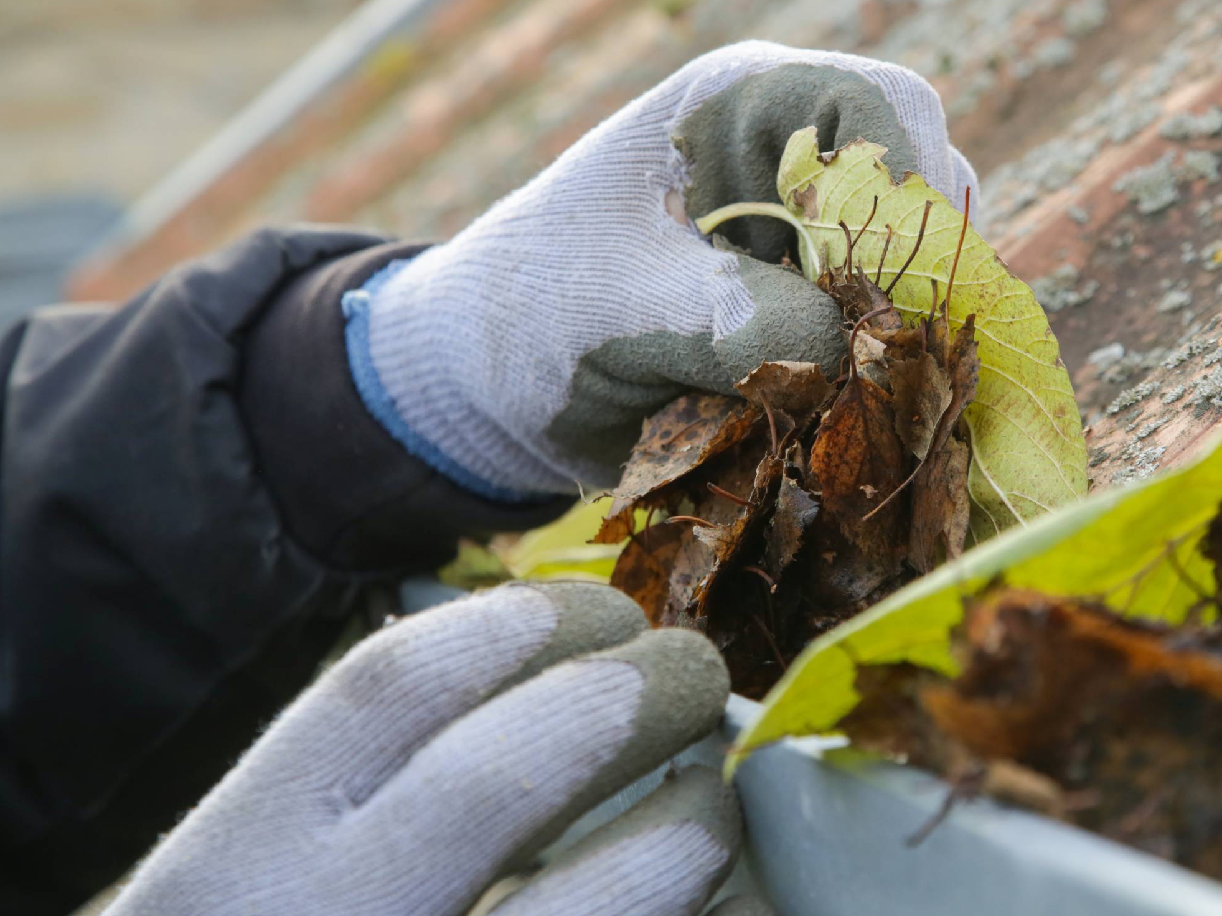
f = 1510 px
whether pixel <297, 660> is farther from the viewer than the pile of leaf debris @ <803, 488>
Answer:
yes
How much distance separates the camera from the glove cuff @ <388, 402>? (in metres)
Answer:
0.40 metres
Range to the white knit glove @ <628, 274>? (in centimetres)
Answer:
36 centimetres
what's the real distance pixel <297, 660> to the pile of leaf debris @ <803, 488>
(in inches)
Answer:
8 inches
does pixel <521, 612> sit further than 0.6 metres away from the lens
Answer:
no
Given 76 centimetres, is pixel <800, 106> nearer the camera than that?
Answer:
yes
